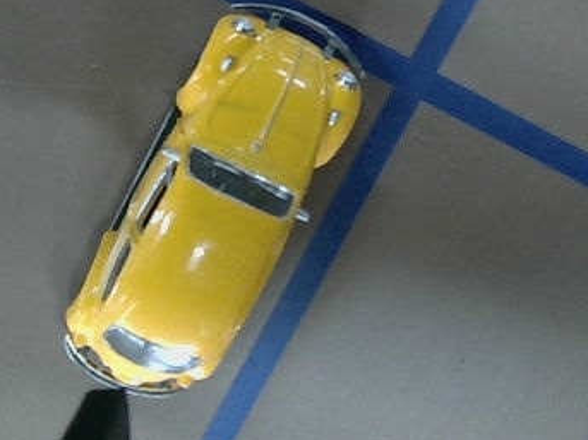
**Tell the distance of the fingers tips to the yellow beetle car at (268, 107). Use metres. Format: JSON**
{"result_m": 0.08}

